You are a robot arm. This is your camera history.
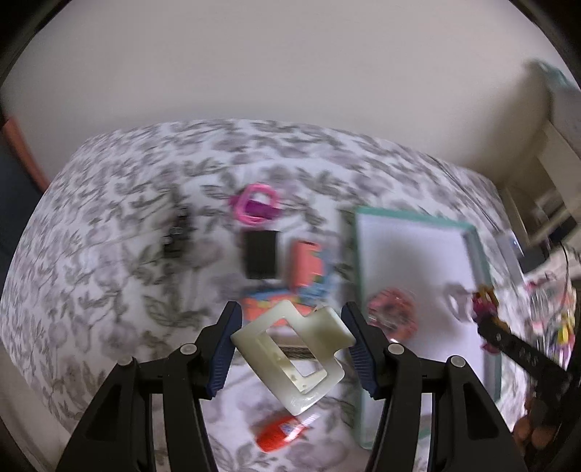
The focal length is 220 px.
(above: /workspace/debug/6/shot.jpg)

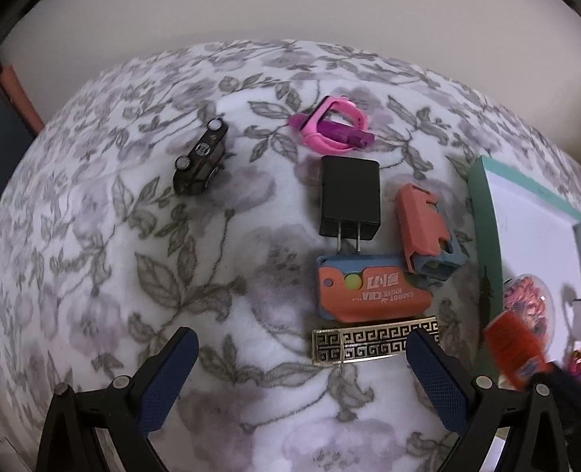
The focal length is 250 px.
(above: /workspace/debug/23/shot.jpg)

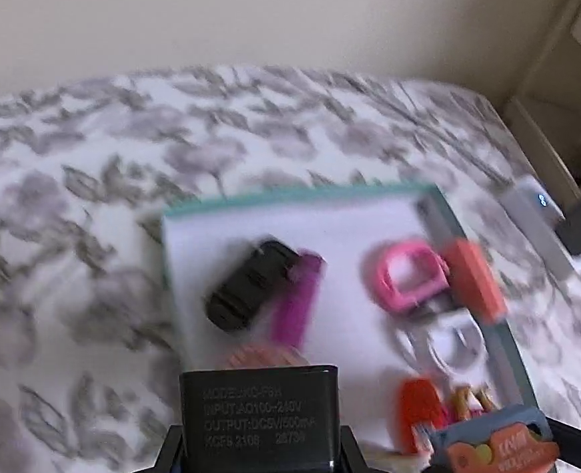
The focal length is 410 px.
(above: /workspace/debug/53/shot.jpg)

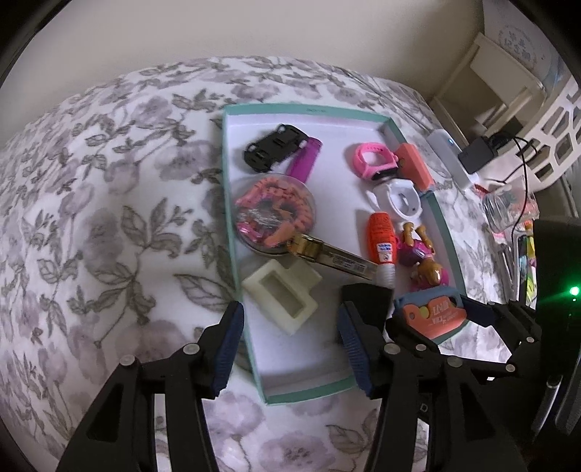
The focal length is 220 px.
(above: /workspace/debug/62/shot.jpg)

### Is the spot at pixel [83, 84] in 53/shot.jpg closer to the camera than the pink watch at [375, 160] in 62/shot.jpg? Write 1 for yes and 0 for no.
0

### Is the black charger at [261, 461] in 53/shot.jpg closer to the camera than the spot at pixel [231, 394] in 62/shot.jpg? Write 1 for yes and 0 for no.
1

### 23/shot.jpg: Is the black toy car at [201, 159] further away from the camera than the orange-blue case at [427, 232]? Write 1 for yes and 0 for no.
1

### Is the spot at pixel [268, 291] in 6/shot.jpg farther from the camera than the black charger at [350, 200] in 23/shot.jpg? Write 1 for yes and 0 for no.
1

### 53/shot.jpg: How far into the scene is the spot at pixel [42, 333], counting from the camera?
around 24 cm

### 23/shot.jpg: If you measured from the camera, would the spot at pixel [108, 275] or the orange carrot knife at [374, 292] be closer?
the orange carrot knife at [374, 292]

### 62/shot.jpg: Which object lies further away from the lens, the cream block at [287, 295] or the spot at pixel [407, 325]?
the cream block at [287, 295]

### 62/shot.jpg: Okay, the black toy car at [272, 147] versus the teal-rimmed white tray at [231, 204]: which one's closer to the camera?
the teal-rimmed white tray

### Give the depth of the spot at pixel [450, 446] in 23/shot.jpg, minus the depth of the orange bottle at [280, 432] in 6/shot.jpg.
-7 cm

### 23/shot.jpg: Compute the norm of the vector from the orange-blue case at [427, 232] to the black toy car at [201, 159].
around 17 cm

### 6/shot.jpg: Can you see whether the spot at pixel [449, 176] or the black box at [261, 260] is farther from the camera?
the spot at pixel [449, 176]

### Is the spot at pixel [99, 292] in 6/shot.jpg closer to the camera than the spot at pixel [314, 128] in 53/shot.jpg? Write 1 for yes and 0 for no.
1

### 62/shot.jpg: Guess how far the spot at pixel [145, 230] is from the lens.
around 18 cm

